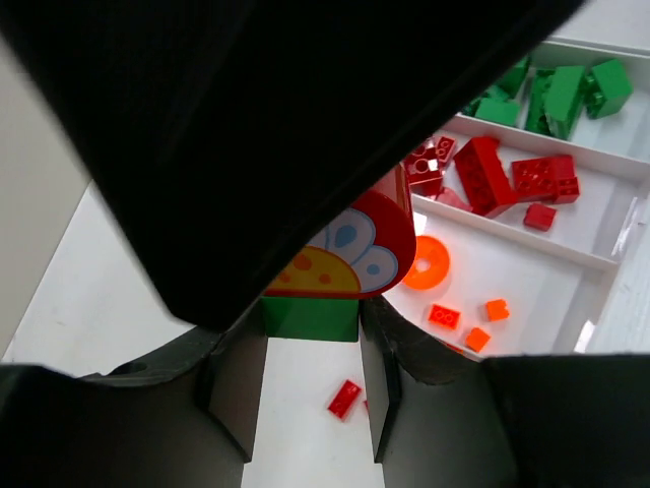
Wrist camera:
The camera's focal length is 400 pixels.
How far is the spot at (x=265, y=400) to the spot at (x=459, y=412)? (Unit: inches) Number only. 14.5
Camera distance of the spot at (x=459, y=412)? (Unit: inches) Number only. 1.7
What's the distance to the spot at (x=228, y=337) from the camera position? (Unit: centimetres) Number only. 9.4
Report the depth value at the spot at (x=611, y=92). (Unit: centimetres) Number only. 30.9
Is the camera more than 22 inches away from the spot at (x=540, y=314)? nope
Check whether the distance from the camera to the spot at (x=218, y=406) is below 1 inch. nope
